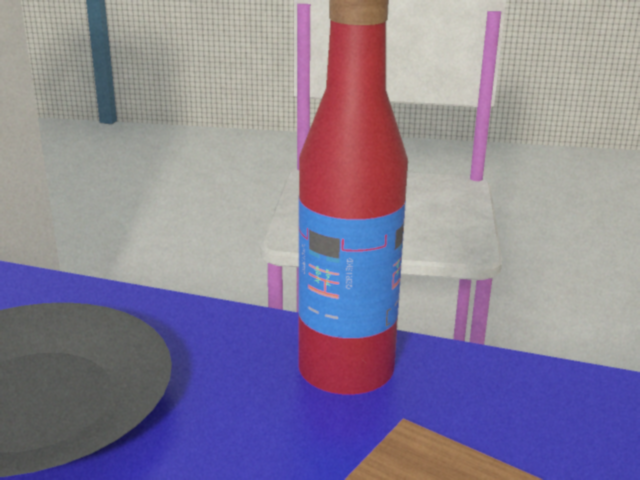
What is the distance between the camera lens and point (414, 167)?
10.147ft

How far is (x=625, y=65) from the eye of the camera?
3146mm

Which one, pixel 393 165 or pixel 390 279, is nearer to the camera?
pixel 393 165

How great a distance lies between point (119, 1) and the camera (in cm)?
326.2

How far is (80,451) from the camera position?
423 mm

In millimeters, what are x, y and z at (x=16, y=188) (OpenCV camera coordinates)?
(-607, -103, 1676)

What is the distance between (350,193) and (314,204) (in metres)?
0.023

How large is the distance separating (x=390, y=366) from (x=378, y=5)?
0.701ft

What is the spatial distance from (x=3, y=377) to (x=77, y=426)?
7.0 centimetres

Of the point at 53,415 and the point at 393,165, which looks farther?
the point at 53,415

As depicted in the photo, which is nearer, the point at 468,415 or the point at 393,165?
the point at 393,165

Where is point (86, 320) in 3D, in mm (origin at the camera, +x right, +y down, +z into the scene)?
(-149, 52, 537)

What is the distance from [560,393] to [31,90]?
4.706ft

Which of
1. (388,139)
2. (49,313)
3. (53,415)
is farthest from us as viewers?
(49,313)

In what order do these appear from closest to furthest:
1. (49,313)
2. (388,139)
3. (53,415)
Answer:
(388,139), (53,415), (49,313)

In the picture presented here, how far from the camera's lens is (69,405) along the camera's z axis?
477 mm

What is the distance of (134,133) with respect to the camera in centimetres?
337.2

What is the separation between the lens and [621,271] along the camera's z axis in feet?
7.911

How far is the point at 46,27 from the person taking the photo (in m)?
3.345

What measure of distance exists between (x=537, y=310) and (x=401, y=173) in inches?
73.24

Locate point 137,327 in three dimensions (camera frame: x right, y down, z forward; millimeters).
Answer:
(-114, 55, 525)

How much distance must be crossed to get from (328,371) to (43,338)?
18.4cm

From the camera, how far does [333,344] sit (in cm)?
48.2
